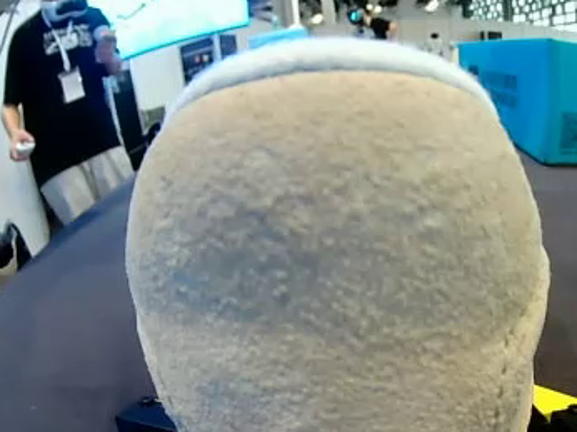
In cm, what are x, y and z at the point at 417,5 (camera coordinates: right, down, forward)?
(201.5, -387.2, 521.0)

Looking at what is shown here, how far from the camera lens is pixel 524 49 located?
0.991 ft

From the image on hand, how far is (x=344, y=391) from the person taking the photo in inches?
1.71

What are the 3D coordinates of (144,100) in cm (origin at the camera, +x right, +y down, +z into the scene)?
(-156.9, -121.0, 335.6)

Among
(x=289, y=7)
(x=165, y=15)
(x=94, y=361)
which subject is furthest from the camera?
(x=289, y=7)

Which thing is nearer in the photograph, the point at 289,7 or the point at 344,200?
the point at 344,200

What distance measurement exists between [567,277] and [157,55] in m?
4.178

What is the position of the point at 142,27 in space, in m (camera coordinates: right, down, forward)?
(-0.858, -1.022, 1.612)

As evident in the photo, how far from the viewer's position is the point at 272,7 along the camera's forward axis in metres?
4.370

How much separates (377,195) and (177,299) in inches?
1.29

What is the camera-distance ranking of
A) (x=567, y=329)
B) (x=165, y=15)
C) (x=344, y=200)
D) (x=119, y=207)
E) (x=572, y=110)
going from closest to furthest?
(x=344, y=200) < (x=567, y=329) < (x=572, y=110) < (x=119, y=207) < (x=165, y=15)

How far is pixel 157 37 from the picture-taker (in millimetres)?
1646

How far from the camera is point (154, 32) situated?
5.351 ft

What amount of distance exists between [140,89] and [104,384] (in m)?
3.708

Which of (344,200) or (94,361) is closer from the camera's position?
(344,200)

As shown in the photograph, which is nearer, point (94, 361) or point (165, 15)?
point (94, 361)

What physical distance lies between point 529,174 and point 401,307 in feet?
1.090

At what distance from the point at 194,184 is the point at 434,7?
679.6 centimetres

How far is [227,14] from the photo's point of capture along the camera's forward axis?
163.2 centimetres

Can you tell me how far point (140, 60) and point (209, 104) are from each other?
150.55 inches

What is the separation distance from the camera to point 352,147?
4.2cm

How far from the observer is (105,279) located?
0.271 meters

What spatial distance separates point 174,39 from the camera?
5.458 feet
